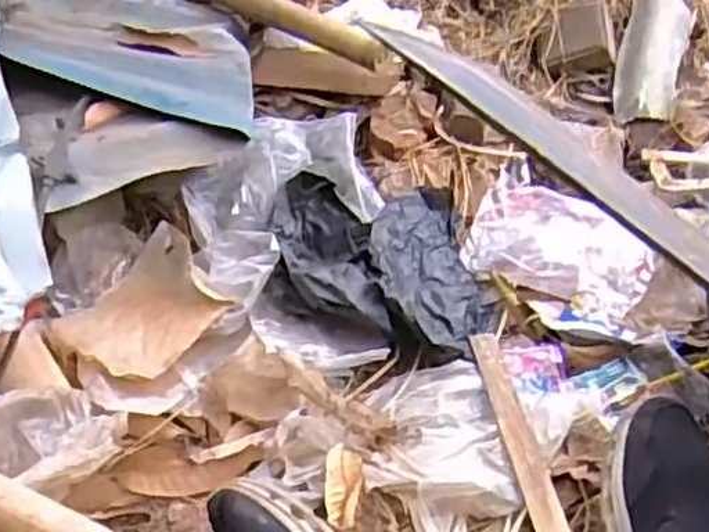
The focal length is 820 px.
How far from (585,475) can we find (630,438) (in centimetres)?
7.2

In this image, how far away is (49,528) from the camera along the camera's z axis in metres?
0.60

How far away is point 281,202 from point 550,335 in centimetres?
35.2

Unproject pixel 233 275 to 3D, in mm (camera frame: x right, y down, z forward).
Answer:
(-132, 10, 904)

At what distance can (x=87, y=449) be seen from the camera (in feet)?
2.38

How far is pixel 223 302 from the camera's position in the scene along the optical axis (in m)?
0.89

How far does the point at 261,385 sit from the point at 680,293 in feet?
1.60

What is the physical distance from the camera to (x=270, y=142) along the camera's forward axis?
1010mm

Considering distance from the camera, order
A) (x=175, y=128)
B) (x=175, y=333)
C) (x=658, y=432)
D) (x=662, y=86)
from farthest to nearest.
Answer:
(x=662, y=86) > (x=175, y=128) > (x=175, y=333) > (x=658, y=432)

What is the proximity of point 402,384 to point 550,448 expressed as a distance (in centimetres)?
16.2

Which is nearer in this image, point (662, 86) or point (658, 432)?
point (658, 432)

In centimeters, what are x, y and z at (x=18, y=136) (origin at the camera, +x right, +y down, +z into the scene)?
(-37.0, -14.3, 92.4)

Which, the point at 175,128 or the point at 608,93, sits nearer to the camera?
the point at 175,128

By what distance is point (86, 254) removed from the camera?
944mm

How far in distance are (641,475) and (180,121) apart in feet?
2.12

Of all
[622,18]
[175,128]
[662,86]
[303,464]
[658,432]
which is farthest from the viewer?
[622,18]

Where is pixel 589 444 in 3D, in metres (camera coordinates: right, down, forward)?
(0.225, 0.171, 0.779)

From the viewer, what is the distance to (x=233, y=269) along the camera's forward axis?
91.0cm

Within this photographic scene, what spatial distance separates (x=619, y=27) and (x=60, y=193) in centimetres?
82.4

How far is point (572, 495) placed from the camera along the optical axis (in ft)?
2.39

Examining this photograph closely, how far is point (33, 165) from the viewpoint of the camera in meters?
0.89

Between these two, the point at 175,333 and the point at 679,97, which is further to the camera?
the point at 679,97

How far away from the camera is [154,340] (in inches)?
33.95
